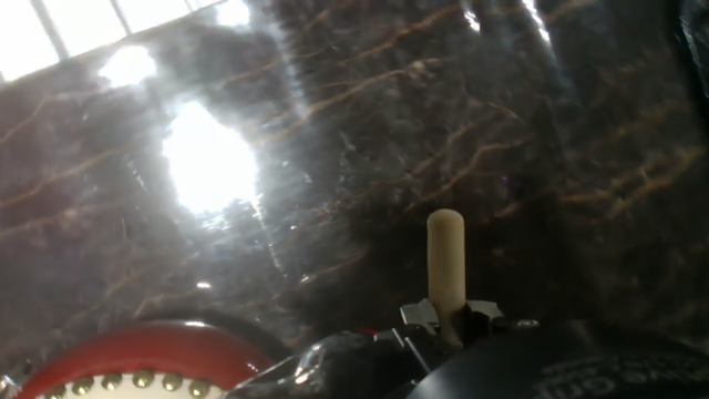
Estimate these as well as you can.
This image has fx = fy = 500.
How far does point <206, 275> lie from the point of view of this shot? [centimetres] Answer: about 34.4 centimetres
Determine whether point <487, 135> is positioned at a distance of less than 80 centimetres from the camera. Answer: yes
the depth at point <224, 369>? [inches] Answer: about 10.3 inches
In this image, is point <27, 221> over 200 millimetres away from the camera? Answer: yes
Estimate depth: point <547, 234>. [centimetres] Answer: about 37.9 centimetres
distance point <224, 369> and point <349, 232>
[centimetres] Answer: about 13.2 centimetres
